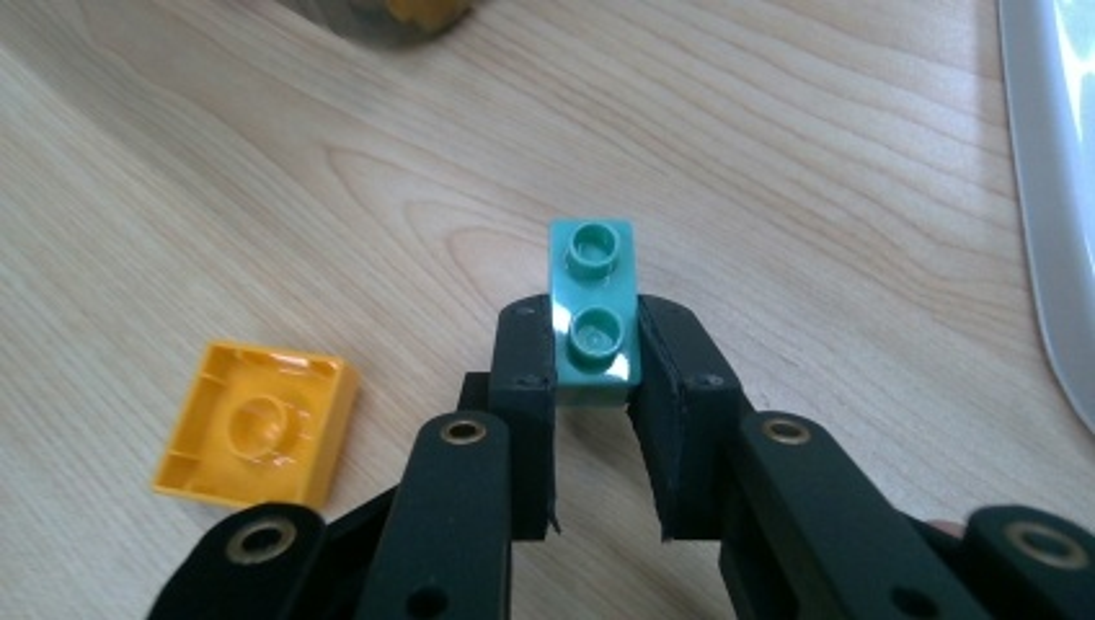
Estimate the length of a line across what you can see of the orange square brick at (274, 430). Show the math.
Actual size: about 3.3 cm
Opposite edges: (182, 412), (344, 444)
Size in the image = sqrt((344 - 182)^2 + (444 - 412)^2) = 165 px
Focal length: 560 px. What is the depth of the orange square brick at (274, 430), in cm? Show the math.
Depth = focal length * actual size / size in the image = 560 * 3.3 / 165 = 11.2 cm
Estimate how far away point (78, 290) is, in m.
0.144
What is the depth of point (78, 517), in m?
0.121
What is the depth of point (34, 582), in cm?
11.7
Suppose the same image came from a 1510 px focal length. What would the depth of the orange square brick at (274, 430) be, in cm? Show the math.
Depth = focal length * actual size / size in the image = 1510 * 3.3 / 165 = 30.2 cm
